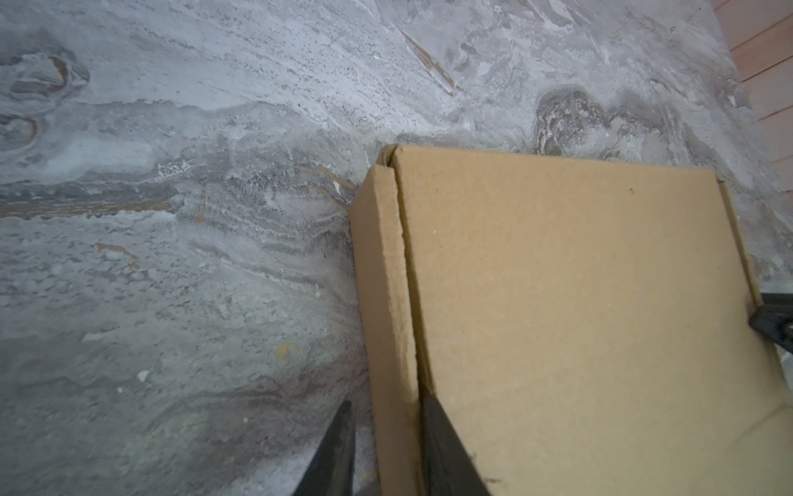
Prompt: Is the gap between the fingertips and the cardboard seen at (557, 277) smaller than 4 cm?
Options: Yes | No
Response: No

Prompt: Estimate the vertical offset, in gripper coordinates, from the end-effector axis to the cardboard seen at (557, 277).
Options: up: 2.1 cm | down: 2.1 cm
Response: up: 2.1 cm

